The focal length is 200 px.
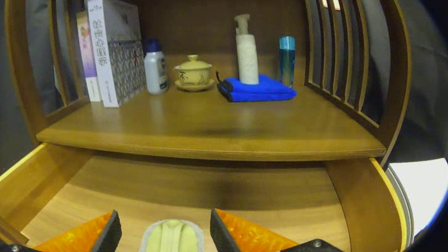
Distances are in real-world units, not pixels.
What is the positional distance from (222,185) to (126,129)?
0.580ft

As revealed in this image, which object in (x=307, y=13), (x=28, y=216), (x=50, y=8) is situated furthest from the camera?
(x=307, y=13)

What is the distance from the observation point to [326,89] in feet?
1.333

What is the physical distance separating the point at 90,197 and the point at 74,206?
1.27 inches

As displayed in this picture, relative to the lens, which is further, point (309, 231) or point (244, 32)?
point (244, 32)

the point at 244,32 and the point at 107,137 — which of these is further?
the point at 244,32

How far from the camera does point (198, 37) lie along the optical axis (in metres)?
0.470

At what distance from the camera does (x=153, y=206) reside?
254 millimetres

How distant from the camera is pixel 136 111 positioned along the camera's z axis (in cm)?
31.6

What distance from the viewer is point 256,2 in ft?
1.388

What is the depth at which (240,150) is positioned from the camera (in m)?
0.215

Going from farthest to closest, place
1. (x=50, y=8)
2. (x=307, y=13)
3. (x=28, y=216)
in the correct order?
(x=307, y=13)
(x=50, y=8)
(x=28, y=216)

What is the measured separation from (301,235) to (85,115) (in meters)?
0.404

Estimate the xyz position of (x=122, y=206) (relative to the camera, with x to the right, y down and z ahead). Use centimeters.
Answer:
(-13.8, 13.7, 24.5)

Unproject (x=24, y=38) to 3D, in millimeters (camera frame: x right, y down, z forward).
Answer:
(-280, -160, 161)

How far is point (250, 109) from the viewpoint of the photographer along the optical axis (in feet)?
1.085

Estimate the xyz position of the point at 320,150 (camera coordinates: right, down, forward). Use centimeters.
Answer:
(11.5, 3.1, 21.7)

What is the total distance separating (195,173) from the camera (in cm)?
33.2

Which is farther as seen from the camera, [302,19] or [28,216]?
[302,19]

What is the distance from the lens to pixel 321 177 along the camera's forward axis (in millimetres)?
328

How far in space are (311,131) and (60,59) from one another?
17.11 inches

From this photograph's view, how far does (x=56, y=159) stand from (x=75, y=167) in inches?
2.17

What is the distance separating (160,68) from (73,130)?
0.225 meters
